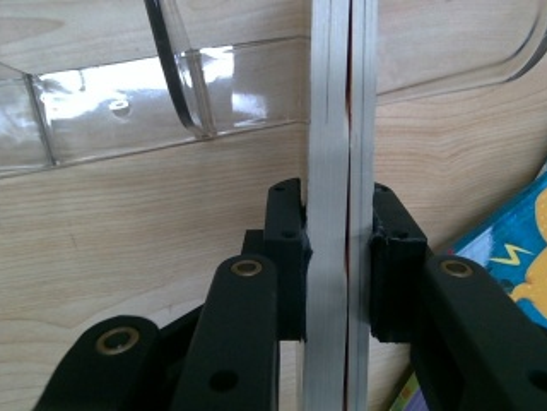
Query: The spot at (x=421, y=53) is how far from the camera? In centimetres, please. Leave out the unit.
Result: 21.3
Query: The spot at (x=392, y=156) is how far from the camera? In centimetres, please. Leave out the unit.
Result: 22.2
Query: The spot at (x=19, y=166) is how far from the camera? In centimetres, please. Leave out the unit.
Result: 20.0
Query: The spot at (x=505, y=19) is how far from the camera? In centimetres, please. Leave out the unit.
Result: 21.5
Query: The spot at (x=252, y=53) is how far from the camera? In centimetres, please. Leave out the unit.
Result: 20.2
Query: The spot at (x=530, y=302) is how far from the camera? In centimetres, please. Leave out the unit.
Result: 21.9
